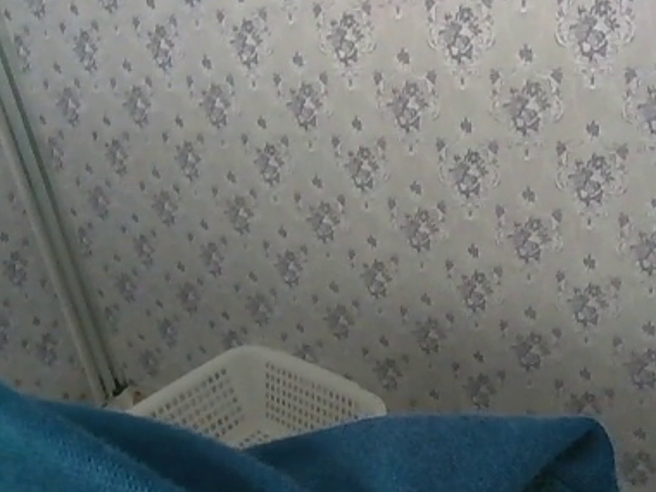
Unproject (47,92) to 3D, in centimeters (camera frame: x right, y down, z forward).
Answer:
(-34.9, -19.2, 88.6)

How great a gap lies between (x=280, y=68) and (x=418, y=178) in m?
0.181

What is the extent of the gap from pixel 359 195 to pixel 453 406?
0.272m

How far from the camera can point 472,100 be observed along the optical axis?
61.2 centimetres

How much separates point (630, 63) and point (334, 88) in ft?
0.925

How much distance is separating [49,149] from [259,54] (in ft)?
1.243

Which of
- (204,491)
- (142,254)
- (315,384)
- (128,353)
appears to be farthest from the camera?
(128,353)

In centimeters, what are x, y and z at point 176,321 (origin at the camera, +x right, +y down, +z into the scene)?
(-20.7, 10.6, 95.8)

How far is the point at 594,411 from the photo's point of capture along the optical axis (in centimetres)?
68.1

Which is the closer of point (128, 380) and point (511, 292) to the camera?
point (511, 292)

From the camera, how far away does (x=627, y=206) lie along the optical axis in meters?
0.577

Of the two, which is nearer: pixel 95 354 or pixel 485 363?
pixel 485 363

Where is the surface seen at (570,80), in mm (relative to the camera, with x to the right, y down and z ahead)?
(207, -141, 559)

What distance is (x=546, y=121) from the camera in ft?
1.917

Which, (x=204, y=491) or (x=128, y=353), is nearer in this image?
(x=204, y=491)

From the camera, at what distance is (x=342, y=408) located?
83.1 cm

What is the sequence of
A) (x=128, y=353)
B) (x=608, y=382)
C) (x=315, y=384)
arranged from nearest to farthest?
(x=608, y=382) < (x=315, y=384) < (x=128, y=353)

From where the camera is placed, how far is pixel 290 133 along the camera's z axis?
28.66 inches

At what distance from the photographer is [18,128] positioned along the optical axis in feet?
2.987

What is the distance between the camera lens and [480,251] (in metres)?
0.672

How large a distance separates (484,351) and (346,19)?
14.56 inches

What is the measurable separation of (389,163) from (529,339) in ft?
0.766

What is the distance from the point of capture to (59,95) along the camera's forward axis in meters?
0.877
